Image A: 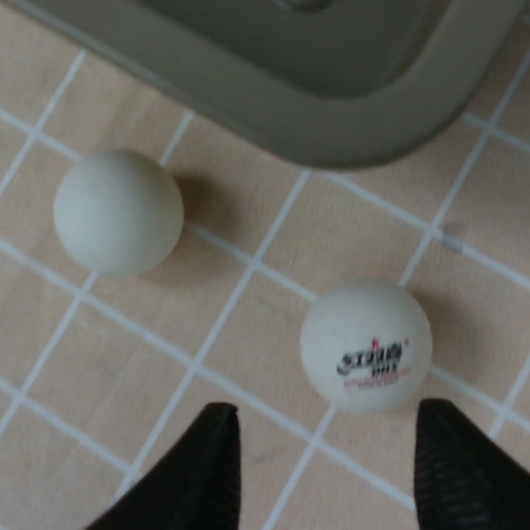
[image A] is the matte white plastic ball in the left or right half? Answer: left
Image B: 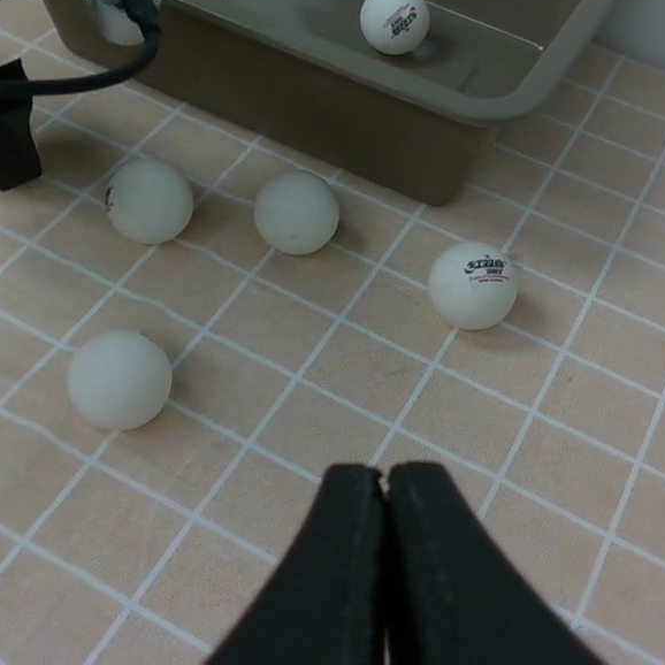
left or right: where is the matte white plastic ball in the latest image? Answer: left
